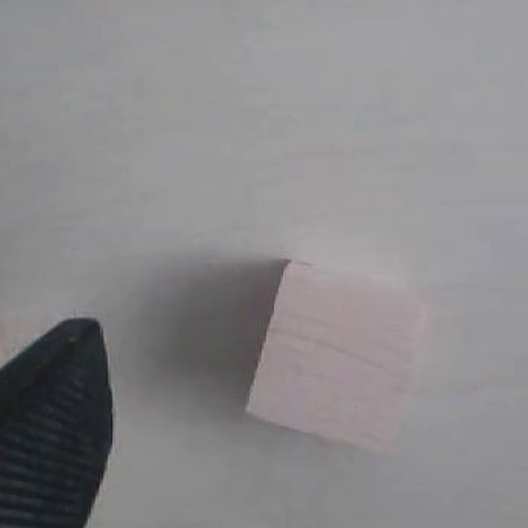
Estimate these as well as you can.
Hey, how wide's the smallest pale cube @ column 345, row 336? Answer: roughly 39 mm
